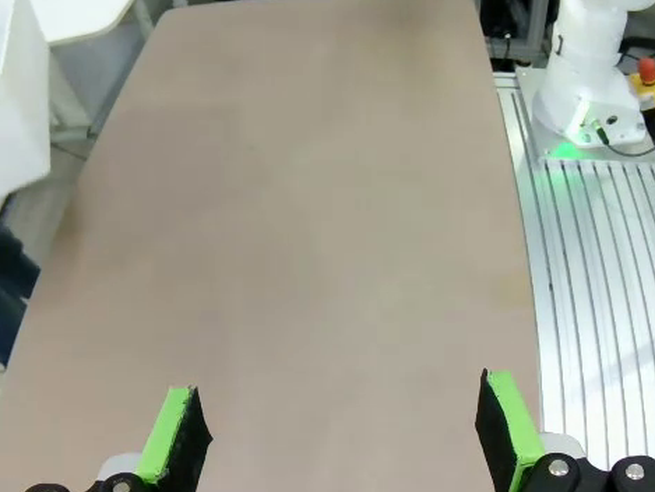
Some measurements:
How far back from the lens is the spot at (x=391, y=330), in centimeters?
51.3 cm.
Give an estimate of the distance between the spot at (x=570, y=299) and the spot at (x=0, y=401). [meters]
0.756 m.
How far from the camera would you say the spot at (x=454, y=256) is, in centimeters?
55.4 cm.
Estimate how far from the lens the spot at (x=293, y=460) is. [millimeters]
448 mm.
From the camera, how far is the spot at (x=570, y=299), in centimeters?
65.7 cm.
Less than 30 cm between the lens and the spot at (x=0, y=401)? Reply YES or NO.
NO.
